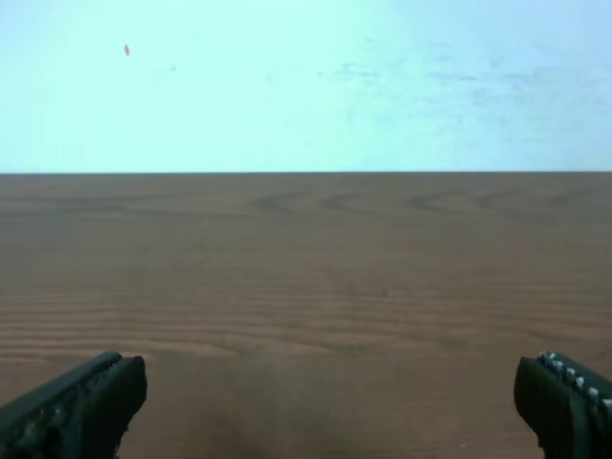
| the spot at [602, 246] to the spot at [459, 371] straight line (mm) | 277 |
| the spot at [246, 204] to the spot at [139, 98] straight line (mm) | 207 |
| the spot at [497, 151] to the spot at [333, 19] straight line (mm) | 312 |
| measured depth of the spot at [139, 98] (mm) | 564 |
